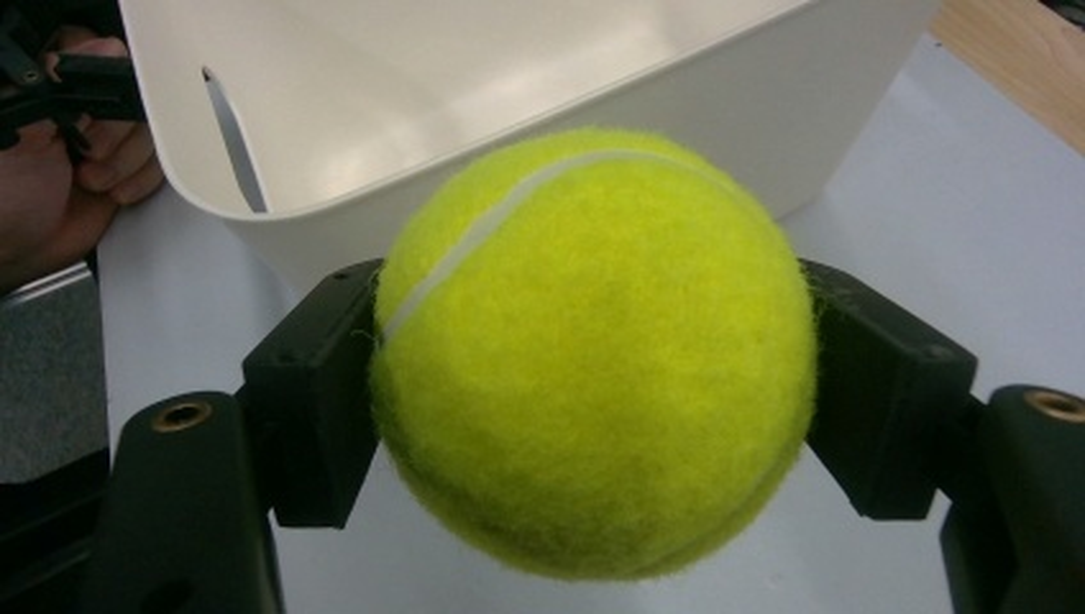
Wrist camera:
Q1. In this image, is the tennis ball at (594, 349) narrower than 3.8 inches? Answer yes or no.
A1. Yes

Q2. Which of the tennis ball at (594, 349) and the bin at (490, 88) is at the front, depth-wise?
A2. tennis ball

